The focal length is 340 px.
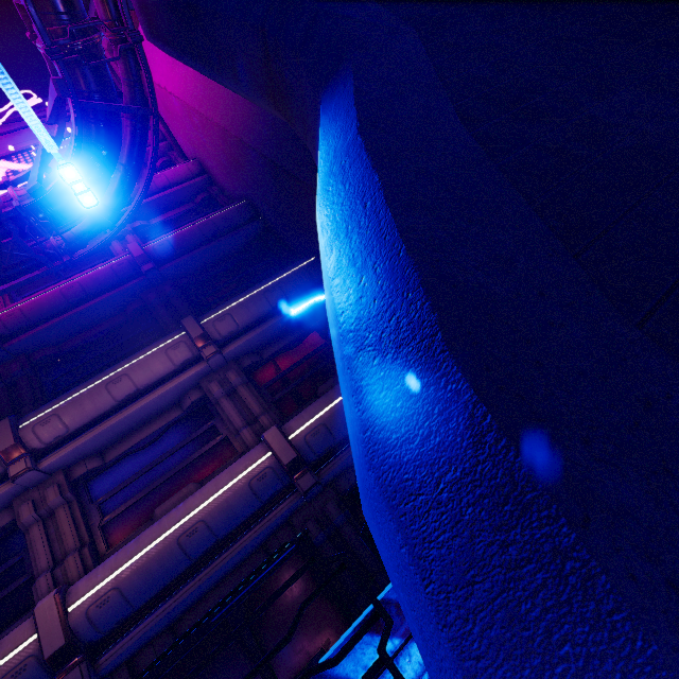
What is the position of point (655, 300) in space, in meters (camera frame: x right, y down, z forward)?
(1.34, -0.16, 1.44)

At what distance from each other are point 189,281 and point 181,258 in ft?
2.86

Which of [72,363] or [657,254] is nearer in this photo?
[657,254]

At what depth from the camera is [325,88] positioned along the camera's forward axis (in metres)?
2.80

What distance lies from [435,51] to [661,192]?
8.72ft

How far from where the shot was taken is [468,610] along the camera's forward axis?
2.67ft

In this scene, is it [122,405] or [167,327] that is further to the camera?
[167,327]

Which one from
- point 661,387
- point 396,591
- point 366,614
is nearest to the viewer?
point 661,387

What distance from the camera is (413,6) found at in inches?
173

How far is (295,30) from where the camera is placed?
3.57 m

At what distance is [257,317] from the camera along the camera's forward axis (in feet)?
35.3

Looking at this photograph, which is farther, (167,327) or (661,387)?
(167,327)

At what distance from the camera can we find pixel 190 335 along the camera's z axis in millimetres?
9930

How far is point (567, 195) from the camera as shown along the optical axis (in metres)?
1.89

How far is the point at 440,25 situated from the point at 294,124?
1.97 metres

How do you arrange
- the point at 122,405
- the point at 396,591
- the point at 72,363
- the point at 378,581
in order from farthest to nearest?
the point at 72,363 > the point at 122,405 > the point at 378,581 > the point at 396,591

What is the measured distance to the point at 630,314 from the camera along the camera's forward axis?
1.40m

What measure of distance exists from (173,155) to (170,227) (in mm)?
5702

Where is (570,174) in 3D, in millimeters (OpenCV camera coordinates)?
(1367, -978, 2012)

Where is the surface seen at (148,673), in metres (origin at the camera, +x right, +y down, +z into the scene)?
(-1.21, 2.11, 2.14)

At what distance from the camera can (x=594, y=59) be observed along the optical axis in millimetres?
3059

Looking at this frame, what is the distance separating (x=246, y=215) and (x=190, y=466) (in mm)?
9607

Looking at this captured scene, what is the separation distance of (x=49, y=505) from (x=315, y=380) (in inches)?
283
